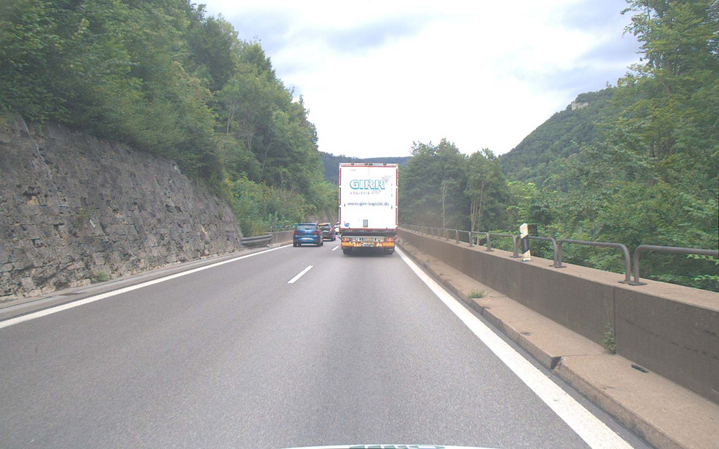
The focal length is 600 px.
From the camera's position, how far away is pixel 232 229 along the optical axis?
3109cm

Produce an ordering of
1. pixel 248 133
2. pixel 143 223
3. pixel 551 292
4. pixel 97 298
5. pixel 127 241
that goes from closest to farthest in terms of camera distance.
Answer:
pixel 551 292
pixel 97 298
pixel 127 241
pixel 143 223
pixel 248 133

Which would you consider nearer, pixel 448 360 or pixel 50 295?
pixel 448 360

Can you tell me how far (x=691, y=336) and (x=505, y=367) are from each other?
197 cm

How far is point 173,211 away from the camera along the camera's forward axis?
22604 mm

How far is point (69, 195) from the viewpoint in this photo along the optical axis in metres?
14.9

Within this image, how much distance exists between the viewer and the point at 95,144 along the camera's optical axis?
17650 millimetres

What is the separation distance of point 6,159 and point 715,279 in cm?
1964

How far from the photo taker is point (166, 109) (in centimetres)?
2301

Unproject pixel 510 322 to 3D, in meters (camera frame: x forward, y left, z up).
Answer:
(8.74, -2.10, -1.40)

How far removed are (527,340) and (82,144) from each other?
13901mm

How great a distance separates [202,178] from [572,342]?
79.9 ft

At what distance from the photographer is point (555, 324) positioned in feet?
27.2

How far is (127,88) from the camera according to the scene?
21065 mm

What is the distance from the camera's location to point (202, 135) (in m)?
27.8

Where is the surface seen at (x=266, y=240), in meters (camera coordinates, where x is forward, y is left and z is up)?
(36.94, 6.06, -1.15)

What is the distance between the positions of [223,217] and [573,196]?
1641cm

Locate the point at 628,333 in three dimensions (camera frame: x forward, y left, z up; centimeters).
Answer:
(625, -273, -111)

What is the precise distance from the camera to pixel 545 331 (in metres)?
7.89

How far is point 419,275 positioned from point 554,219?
12.8 meters

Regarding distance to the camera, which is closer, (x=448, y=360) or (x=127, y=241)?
(x=448, y=360)

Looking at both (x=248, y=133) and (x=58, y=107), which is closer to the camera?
(x=58, y=107)

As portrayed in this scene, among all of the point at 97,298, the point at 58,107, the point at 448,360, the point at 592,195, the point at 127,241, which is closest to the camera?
the point at 448,360
